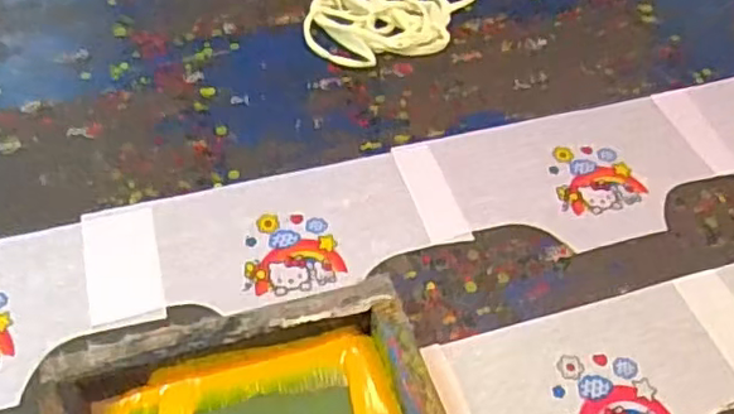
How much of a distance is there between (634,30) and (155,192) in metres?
0.53

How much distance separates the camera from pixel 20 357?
0.54 meters

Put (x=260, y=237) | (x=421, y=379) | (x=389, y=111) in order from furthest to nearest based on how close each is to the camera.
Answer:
(x=389, y=111) → (x=260, y=237) → (x=421, y=379)

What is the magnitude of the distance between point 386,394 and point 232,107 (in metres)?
0.32

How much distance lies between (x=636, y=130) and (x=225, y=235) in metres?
0.40

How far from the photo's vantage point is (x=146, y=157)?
0.66m

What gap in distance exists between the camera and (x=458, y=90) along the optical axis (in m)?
0.72

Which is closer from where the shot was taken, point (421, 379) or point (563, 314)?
point (421, 379)

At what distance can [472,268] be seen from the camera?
0.60m

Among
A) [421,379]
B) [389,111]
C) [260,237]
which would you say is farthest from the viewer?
[389,111]

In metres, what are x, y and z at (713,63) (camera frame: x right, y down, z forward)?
(0.359, -0.148, 0.761)

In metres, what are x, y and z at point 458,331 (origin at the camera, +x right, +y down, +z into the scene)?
(0.069, 0.094, 0.563)

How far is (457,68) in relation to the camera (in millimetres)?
742

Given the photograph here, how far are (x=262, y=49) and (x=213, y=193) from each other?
19.6 centimetres

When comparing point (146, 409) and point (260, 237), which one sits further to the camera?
point (260, 237)

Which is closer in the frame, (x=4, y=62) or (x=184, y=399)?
(x=184, y=399)

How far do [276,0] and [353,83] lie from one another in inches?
6.34

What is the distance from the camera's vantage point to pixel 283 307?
52.6 centimetres

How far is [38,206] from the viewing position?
62.0cm

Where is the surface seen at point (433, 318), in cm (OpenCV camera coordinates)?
(5.1, 8.6, 56.8)

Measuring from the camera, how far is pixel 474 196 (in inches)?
25.42

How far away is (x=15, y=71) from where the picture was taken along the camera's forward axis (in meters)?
0.72

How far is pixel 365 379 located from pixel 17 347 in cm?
25.7
